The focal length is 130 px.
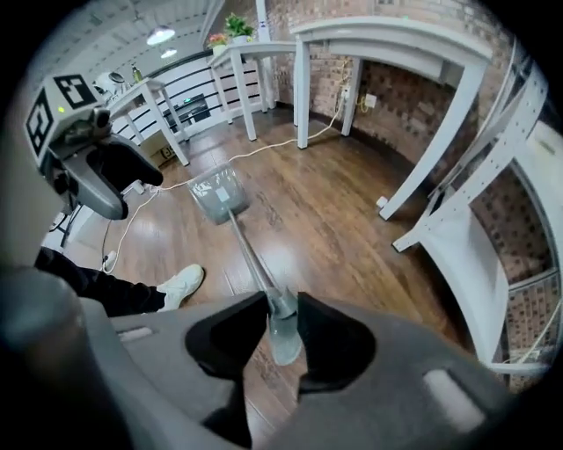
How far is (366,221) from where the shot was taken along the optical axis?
59.5 cm

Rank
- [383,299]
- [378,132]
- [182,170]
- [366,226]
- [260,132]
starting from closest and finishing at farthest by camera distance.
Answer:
[383,299], [366,226], [378,132], [182,170], [260,132]

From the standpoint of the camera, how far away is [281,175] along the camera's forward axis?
30.50 inches

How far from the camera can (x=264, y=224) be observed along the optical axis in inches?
24.27

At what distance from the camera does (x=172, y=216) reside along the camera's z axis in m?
0.662

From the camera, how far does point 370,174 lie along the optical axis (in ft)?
2.481

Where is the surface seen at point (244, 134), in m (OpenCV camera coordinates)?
(-0.363, -0.889, 1.124)

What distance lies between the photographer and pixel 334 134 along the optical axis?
1034mm

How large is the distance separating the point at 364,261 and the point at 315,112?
156.9 cm

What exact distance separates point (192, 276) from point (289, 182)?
0.669 metres

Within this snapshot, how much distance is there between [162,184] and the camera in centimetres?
84.7

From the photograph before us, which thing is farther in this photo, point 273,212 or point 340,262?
point 273,212

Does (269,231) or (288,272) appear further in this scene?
(269,231)

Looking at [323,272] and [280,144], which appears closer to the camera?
[323,272]

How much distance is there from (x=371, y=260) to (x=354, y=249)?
0.297 feet

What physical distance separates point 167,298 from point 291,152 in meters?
1.088

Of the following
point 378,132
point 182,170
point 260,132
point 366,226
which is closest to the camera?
point 366,226

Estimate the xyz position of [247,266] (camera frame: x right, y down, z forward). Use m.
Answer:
(-0.140, 0.169, 0.516)

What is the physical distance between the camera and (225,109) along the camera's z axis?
1.220 meters

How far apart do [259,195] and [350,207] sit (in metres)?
0.481

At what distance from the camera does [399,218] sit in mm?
589

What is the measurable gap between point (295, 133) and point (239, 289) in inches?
50.04

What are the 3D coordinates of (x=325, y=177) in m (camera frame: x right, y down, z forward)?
(0.256, -0.289, 0.752)
